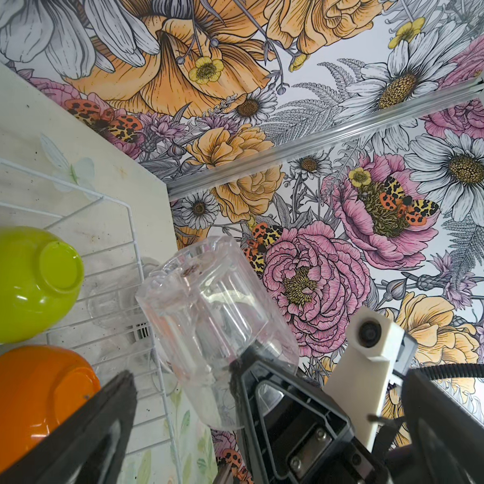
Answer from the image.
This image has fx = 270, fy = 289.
**Which of the image's two halves, left or right, should you print if you want the part of the orange bowl @ x=18, y=410 in the print?**
Left

**Suppose a fan blew on the lime-green bowl @ x=9, y=285 from the side that faces away from the centre of the picture. Which way would it get pushed, left or right?**
Right

